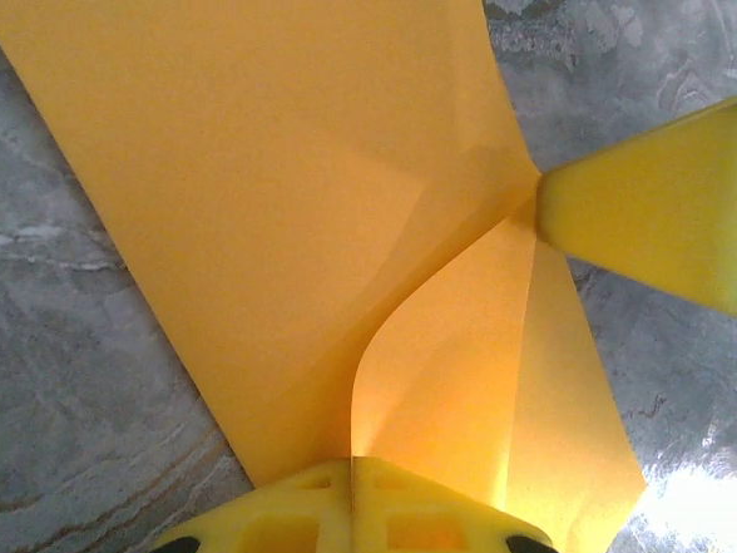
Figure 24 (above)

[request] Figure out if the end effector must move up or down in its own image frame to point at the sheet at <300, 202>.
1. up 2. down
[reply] 1
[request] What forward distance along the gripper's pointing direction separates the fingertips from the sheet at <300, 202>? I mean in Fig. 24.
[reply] 2.0 cm
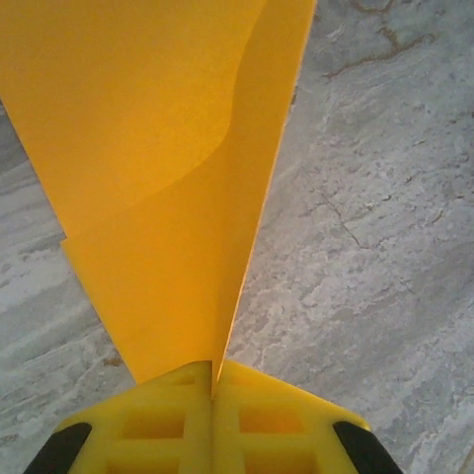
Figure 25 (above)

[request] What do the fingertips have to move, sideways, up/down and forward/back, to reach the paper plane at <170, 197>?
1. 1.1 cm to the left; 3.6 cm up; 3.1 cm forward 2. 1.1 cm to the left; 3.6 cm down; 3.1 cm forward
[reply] 1
